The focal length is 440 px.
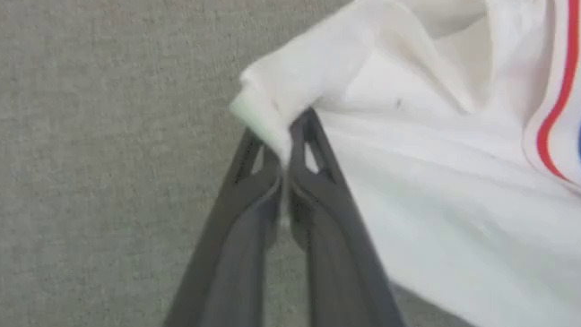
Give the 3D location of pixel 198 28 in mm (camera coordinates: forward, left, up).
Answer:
(169, 37, 54)

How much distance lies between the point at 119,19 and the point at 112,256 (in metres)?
0.091

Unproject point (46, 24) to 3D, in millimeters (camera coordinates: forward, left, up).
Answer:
(168, 100, 56)

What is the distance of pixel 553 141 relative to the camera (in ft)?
0.522

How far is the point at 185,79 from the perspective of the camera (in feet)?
0.545

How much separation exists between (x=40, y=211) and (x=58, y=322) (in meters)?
0.038

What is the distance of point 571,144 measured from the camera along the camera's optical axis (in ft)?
0.526

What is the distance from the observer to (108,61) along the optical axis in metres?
0.167

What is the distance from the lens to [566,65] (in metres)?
0.156

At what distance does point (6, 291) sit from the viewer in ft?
0.516

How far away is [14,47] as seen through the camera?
0.550 feet

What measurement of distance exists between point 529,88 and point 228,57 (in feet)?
0.361

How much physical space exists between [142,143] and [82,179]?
0.98 inches

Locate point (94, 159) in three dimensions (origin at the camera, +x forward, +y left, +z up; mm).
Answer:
(162, 73, 1)

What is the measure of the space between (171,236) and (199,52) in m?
0.070

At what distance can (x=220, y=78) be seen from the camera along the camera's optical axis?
166 millimetres

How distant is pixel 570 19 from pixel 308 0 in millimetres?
95

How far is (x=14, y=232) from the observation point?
6.27 inches
